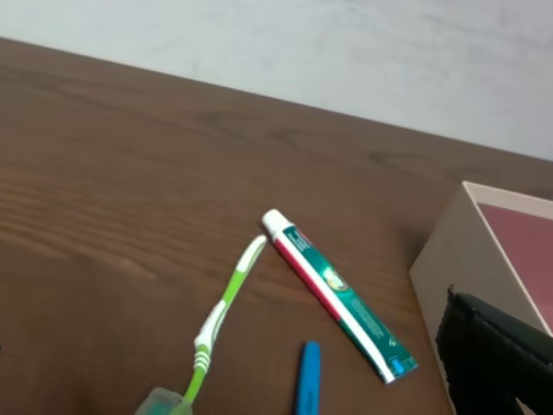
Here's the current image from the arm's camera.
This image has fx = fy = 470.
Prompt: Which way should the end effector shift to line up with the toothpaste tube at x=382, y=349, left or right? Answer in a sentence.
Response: That's right.

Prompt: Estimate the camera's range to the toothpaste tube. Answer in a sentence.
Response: The depth is 29.3 centimeters.

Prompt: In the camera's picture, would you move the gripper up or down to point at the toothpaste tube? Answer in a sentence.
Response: I'd say down.

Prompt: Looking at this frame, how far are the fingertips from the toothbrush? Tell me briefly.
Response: About 19.7 centimeters.

